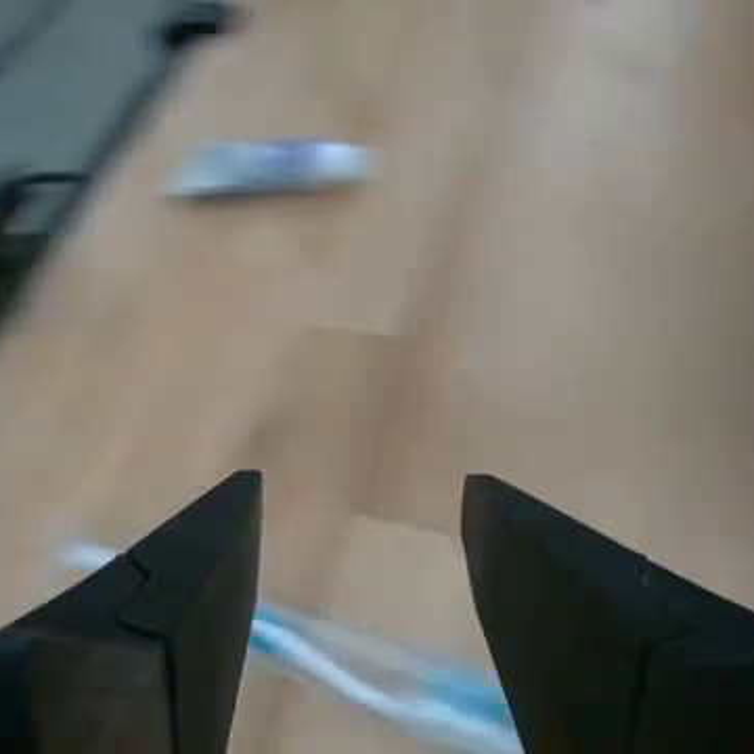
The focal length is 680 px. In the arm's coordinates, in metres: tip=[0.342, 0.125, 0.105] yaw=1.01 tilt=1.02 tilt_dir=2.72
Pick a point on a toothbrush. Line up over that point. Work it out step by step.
Toothbrush: pixel (348, 669)
Going straight down, the gripper lands at: (434, 675)
Gap right in the picture ≈ -0.026 m
Gap up in the picture ≈ 0.004 m
Picture right, in the arm's axes = (cos(yaw), sin(yaw)) = (cos(1.01), sin(1.01)) = (0.532, 0.847)
Picture up, in the arm's axes = (-sin(yaw), cos(yaw)) = (-0.847, 0.532)
Move = gap right * picture right + gap up * picture up = -0.026 * (0.532, 0.847) + 0.004 * (-0.847, 0.532) = (-0.017, -0.020) m
Target = tip + move = (0.342, 0.125) + (-0.017, -0.020) = (0.325, 0.105) m
Length of the move = sqrt((-0.017)^2 + (-0.020)^2) = 0.026 m
Lined up before the move (within 0.02 m)? 0.026 >= 0.02, so no
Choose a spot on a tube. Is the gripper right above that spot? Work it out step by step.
Tube: pixel (271, 168)
Going straight down, the gripper lands at: (434, 675)
Gap right in the picture ≈ -0.054 m
Gap up in the picture ≈ 0.232 m
Picture right, in the arm's axes = (cos(yaw), sin(yaw)) = (cos(1.01), sin(1.01)) = (0.532, 0.847)
Picture up, in the arm's axes = (-sin(yaw), cos(yaw)) = (-0.847, 0.532)
Move = gap right * picture right + gap up * picture up = -0.054 * (0.532, 0.847) + 0.232 * (-0.847, 0.532) = (-0.225, 0.078) m
Target = tip + move = (0.342, 0.125) + (-0.225, 0.078) = (0.117, 0.203) m
Length of the move = sqrt((-0.225)^2 + 0.078^2) = 0.238 m
Lined up (within 0.02 m)? 0.238 >= 0.02, so no
